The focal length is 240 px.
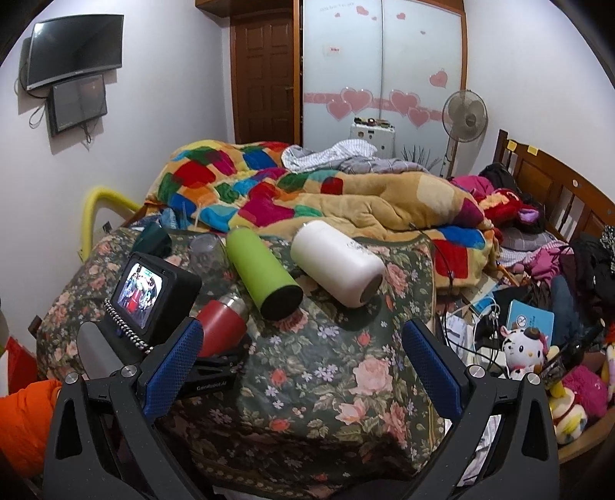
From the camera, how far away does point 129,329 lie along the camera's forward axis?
5.77 inches

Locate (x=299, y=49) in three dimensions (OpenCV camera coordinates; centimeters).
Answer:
(-0.4, -181.0, 151.9)

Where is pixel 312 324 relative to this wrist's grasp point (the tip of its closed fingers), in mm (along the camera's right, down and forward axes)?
(16, 64, 200)

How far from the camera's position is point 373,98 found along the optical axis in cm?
171.7

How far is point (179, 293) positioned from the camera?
0.17 meters

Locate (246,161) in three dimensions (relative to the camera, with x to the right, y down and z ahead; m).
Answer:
(-0.249, -0.435, 1.040)

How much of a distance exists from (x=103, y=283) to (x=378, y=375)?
615 mm

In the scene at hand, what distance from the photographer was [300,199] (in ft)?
2.62

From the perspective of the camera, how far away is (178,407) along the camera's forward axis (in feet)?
0.76

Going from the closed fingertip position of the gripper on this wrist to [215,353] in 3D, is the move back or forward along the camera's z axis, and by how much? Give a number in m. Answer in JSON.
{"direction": "forward", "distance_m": 0.106}

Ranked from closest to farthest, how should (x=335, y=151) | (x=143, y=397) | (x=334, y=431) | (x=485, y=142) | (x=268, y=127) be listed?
1. (x=143, y=397)
2. (x=334, y=431)
3. (x=335, y=151)
4. (x=485, y=142)
5. (x=268, y=127)

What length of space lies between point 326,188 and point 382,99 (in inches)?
61.82

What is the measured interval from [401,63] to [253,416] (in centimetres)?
241.7

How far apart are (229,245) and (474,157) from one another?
209.1 centimetres

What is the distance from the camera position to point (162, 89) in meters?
1.37

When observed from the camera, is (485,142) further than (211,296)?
Yes

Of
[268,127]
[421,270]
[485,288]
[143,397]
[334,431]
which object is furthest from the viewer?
[268,127]

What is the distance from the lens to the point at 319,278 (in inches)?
13.57

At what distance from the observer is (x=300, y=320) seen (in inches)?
13.23

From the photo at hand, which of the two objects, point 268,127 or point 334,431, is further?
point 268,127

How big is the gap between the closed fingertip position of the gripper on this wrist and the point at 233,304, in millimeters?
181

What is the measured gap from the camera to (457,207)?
2.032ft

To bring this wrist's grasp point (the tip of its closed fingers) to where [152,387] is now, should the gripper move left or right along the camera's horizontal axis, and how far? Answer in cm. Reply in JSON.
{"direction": "left", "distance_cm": 5.5}

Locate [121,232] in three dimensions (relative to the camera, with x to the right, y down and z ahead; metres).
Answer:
(-0.637, -0.077, 0.670)

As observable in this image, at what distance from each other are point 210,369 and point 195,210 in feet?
2.14

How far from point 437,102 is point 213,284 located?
7.666 ft

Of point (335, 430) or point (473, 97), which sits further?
point (473, 97)
